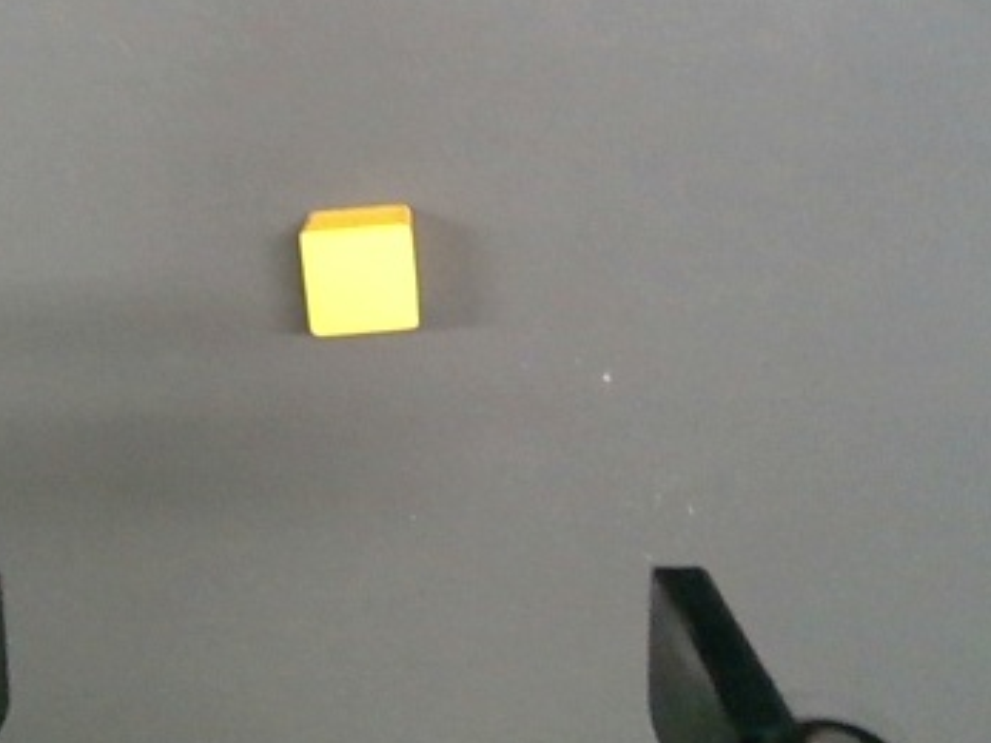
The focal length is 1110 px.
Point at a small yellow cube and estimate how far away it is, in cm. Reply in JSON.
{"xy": [360, 277], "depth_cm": 51.2}
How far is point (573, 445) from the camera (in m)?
0.577
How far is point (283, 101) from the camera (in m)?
0.545
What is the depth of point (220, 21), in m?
0.538
